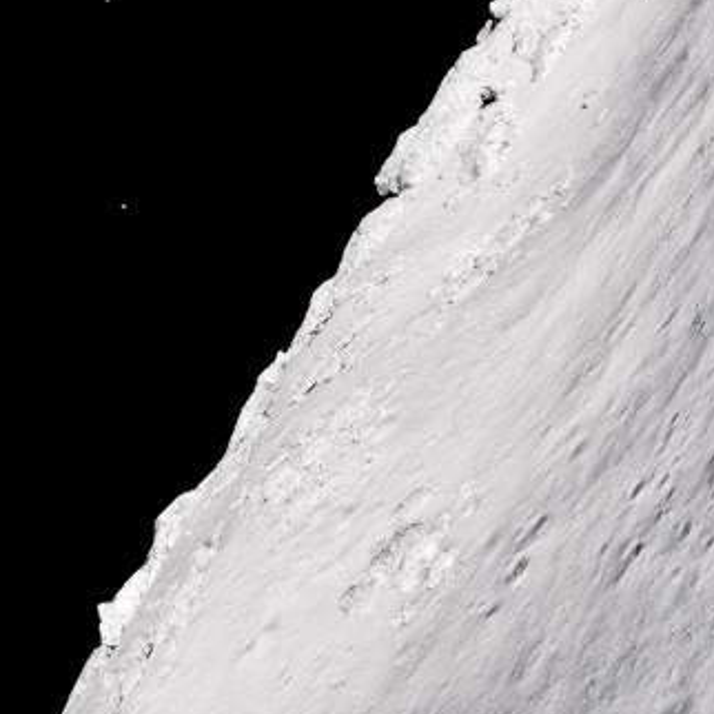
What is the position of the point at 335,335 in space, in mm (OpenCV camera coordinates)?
(-1502, -1821, 49460)

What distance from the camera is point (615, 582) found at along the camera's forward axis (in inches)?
536

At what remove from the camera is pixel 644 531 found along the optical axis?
13.8 metres

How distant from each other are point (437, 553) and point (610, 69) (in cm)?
4372

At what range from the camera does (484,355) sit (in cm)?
2856

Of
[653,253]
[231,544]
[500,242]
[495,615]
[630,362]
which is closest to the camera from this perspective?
[495,615]

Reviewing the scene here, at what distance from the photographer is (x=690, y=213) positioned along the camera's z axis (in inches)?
826

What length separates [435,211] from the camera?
59.2 meters

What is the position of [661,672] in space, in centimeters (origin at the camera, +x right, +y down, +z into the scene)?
(419, 422, 1121)

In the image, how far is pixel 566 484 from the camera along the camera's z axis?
696 inches

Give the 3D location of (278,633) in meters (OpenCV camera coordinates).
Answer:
(-2.72, 8.90, 25.60)

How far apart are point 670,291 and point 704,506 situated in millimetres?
8046

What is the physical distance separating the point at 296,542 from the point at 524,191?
27019 millimetres

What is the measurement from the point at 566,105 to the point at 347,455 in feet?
121

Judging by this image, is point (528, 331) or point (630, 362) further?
point (528, 331)

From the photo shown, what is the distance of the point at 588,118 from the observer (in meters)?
47.1

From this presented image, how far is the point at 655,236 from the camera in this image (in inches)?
886

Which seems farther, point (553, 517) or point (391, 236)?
point (391, 236)

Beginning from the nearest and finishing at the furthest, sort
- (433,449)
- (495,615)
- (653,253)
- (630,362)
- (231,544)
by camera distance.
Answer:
(495,615)
(630,362)
(653,253)
(433,449)
(231,544)

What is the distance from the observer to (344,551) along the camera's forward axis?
25938 mm

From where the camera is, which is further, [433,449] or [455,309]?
[455,309]

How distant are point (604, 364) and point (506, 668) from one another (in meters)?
8.64

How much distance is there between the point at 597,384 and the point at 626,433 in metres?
3.32
